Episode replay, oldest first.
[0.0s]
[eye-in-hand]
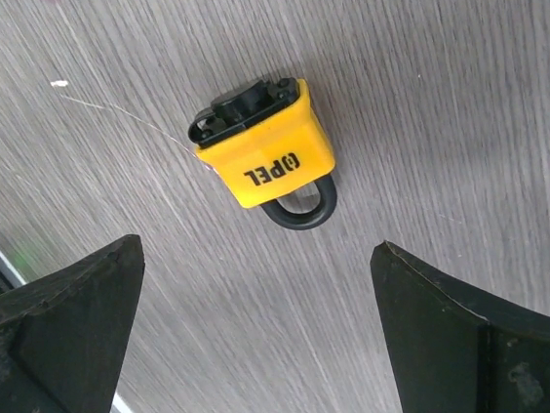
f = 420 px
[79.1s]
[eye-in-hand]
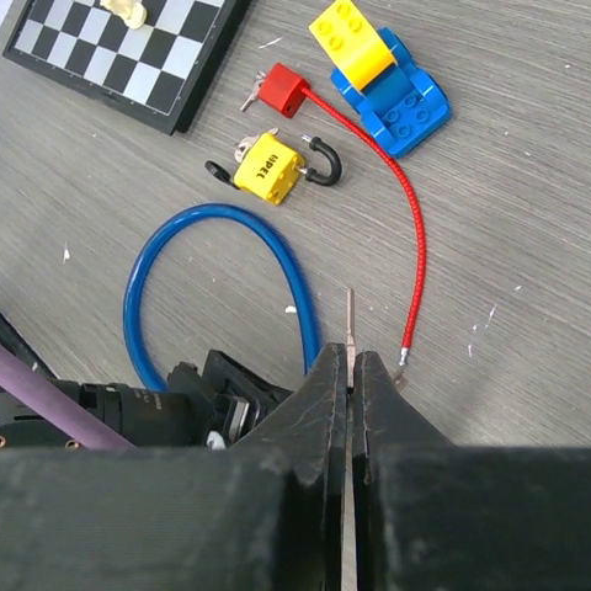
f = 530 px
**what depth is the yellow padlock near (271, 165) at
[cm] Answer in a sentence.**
The distance from the camera to the yellow padlock near (271, 165) comes out to 41.2 centimeters.

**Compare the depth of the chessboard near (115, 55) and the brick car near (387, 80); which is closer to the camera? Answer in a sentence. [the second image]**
When the chessboard near (115, 55) and the brick car near (387, 80) are compared by distance to the camera, the closer is the brick car.

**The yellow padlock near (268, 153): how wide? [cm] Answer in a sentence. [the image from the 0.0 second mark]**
The true width of the yellow padlock near (268, 153) is 4.5 centimeters.

